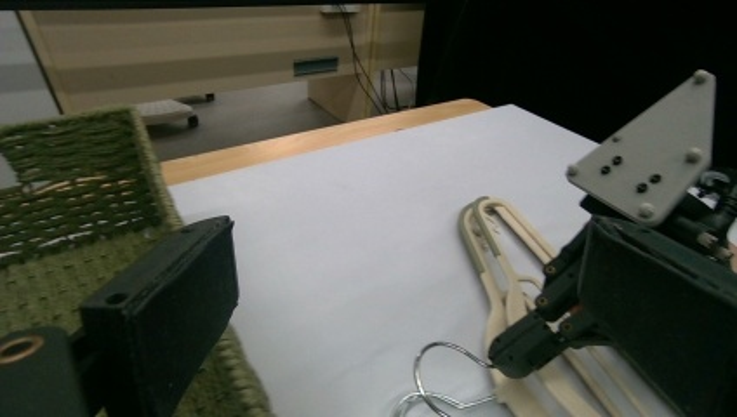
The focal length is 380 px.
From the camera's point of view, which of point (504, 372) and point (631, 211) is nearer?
point (631, 211)

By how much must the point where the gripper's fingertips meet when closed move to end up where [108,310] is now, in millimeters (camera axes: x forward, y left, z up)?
(-58, 49, -8)

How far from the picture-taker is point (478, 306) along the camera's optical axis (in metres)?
0.324

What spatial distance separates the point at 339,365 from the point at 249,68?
1399 mm

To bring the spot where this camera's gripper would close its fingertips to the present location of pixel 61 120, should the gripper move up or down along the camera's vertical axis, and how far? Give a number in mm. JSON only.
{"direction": "up", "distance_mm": 75}

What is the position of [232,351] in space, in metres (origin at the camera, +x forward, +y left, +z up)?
(0.143, 0.052, -0.055)

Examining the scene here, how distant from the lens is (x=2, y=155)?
0.915 feet

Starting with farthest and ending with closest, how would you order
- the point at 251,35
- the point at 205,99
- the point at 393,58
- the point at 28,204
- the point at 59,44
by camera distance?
the point at 205,99 → the point at 393,58 → the point at 251,35 → the point at 59,44 → the point at 28,204

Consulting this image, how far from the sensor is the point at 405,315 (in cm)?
31.0

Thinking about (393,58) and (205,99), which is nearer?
(393,58)

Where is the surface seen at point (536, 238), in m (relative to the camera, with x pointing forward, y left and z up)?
(0.395, -0.176, -0.032)

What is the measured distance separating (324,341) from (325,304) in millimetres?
34

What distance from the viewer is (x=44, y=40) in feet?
3.531

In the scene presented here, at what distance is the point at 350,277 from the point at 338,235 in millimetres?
58

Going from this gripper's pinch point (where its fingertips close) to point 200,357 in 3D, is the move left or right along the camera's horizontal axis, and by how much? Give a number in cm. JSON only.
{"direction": "left", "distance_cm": 4.4}

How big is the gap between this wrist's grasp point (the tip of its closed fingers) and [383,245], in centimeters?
26.5

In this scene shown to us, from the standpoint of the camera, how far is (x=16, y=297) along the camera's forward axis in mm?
288

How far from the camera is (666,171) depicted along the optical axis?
0.582 ft

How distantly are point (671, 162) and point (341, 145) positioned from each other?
0.411m

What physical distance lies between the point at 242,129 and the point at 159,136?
370mm

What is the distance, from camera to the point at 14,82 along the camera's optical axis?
1.054 metres

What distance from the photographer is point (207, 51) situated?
1.323 meters

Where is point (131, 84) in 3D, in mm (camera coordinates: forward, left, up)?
(1250, 795, 415)

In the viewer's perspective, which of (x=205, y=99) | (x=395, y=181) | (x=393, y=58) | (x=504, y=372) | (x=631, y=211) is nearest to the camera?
(x=631, y=211)

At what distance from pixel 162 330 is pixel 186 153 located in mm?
1756

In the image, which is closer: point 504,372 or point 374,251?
point 504,372

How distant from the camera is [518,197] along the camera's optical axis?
46.7cm
